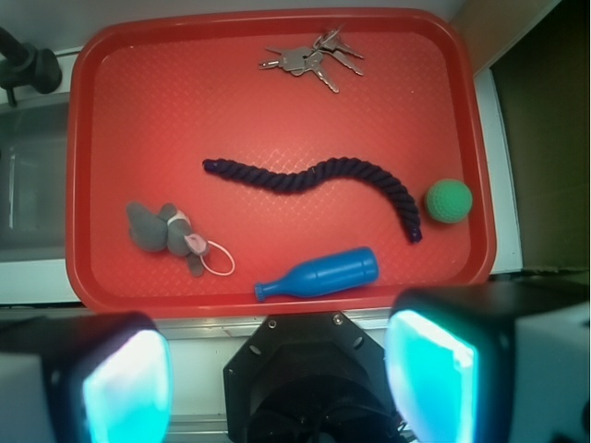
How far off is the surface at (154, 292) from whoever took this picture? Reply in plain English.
The camera sees the surface at (154, 292) at a depth of 13.0 in.
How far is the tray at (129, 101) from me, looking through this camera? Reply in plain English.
From where the picture was taken, the tray at (129, 101) is about 13.6 in away.
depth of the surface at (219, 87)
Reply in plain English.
In this image, the depth of the surface at (219, 87) is roughly 13.6 in.
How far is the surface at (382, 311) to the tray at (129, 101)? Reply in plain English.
The surface at (382, 311) and the tray at (129, 101) are 14.6 in apart.
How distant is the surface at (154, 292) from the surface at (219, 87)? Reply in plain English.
Between the surface at (219, 87) and the surface at (154, 292), the distance is 9.5 in.
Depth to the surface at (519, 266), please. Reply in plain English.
From the viewpoint of this photo, the surface at (519, 266) is 13.5 in away.
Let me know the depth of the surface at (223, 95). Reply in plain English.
The surface at (223, 95) lies at roughly 13.6 in from the camera.
